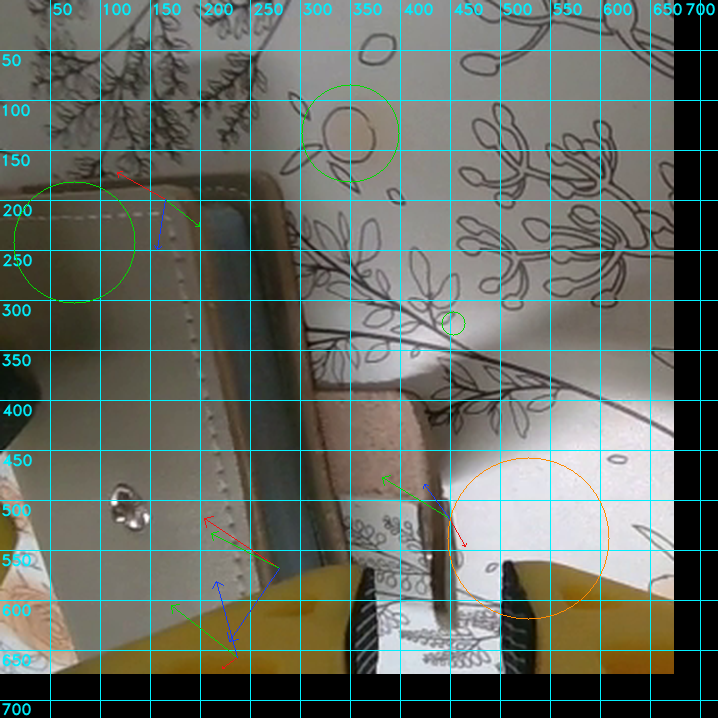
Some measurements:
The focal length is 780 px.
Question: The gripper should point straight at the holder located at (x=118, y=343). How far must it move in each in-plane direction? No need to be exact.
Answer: 5 cm left and 2 cm up

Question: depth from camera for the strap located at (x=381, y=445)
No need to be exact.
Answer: 14 cm

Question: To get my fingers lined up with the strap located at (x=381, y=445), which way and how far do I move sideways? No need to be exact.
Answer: 1 cm left

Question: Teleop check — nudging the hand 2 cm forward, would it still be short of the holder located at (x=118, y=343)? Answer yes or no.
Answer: yes

